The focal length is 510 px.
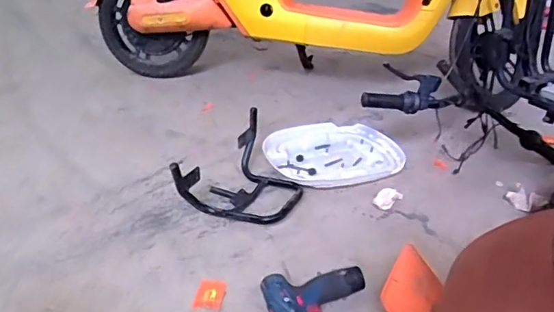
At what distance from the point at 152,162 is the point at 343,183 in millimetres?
481

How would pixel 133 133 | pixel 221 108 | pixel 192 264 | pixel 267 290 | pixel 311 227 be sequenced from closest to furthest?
pixel 267 290 → pixel 192 264 → pixel 311 227 → pixel 133 133 → pixel 221 108

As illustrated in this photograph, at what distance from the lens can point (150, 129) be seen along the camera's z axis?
1437 mm

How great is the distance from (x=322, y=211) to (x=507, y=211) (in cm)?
43.4

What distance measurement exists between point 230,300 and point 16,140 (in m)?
0.769

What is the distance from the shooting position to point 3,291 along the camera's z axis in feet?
2.990

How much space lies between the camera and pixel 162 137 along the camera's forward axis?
4.604 feet

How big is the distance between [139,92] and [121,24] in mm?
269

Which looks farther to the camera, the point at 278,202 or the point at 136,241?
the point at 278,202

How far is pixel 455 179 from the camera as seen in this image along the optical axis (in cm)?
131.3

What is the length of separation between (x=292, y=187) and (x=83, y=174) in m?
0.500

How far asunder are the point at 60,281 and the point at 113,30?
1032mm

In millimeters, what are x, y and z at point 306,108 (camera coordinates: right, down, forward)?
(95, -153, 1650)

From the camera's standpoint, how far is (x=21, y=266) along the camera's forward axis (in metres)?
0.964

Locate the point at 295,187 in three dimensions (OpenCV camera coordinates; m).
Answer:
(0.042, 0.074, 1.193)

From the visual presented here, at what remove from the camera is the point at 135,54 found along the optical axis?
1726 millimetres

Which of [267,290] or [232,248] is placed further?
[232,248]

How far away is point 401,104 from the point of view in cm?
120.1

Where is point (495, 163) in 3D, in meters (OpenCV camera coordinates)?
(0.584, 0.021, 1.374)

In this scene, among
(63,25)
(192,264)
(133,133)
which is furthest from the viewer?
(63,25)

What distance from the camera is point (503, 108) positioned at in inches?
66.14

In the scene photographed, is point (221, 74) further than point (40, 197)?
Yes

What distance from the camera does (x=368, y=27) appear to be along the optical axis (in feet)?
5.004
